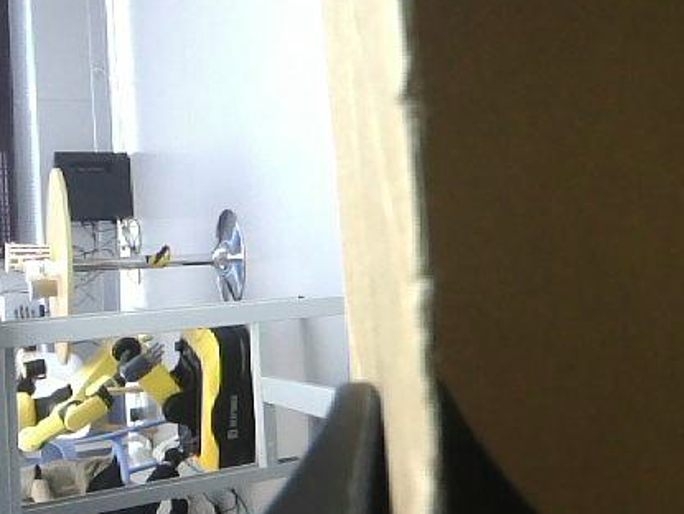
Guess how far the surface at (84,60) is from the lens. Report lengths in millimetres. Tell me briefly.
Relative to the camera, the surface at (84,60) sits at a depth of 4127 mm.
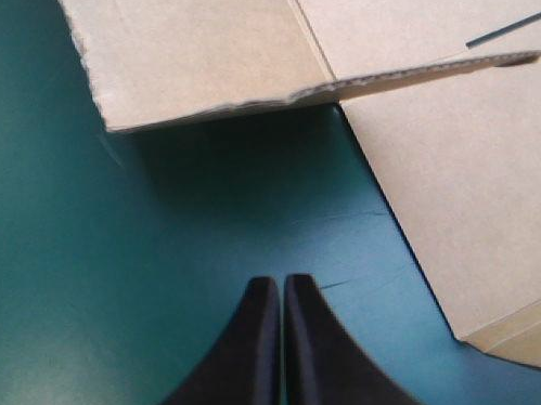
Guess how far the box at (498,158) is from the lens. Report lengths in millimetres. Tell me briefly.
Relative to the camera, the box at (498,158) sits at a depth of 210 mm.
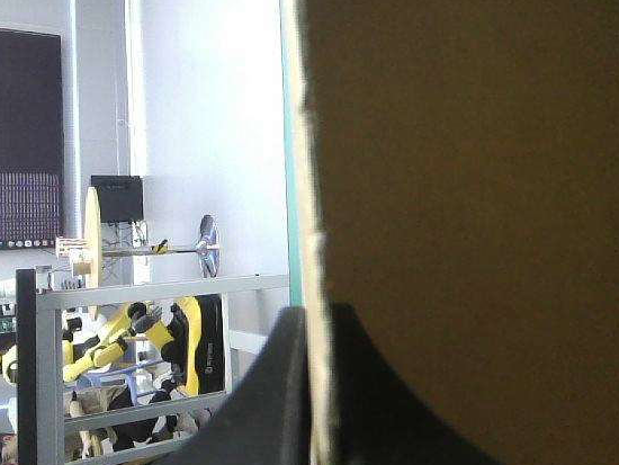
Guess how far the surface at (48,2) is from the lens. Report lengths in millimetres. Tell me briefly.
Relative to the camera, the surface at (48,2) sits at a depth of 3858 mm.
